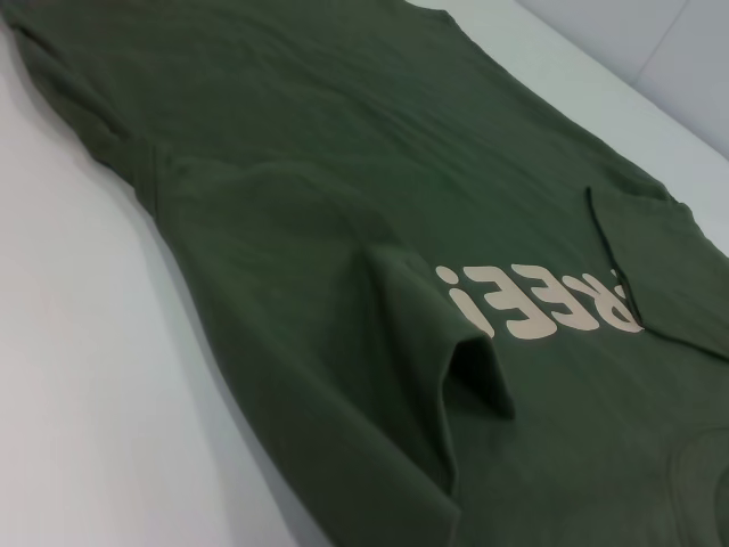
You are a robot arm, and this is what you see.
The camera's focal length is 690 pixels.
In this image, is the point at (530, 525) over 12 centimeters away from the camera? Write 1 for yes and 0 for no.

1

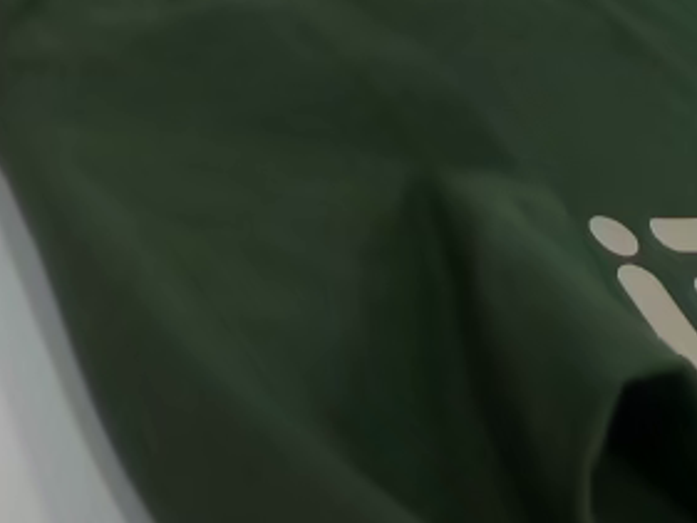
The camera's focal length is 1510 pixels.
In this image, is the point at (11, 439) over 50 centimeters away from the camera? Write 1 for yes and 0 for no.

0

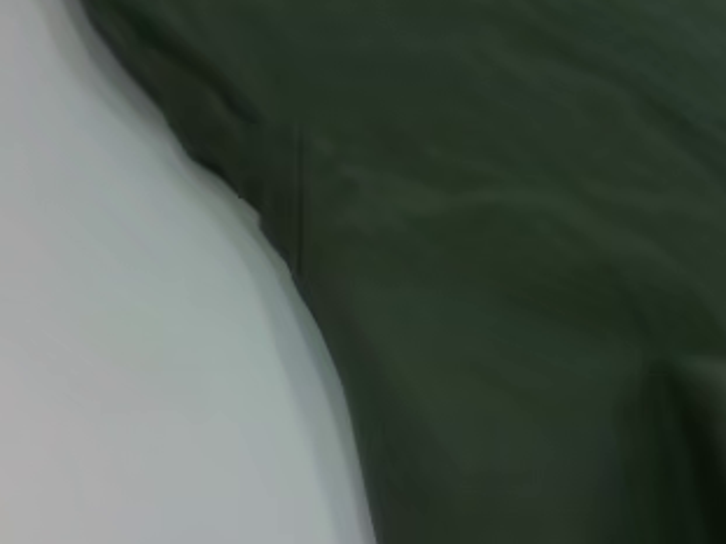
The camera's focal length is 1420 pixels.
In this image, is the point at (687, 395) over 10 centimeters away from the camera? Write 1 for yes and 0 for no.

1

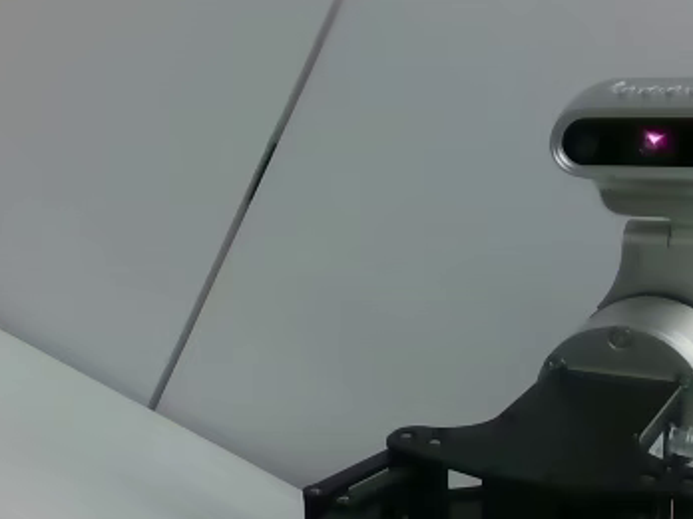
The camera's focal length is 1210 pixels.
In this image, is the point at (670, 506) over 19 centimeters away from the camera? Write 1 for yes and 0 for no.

1

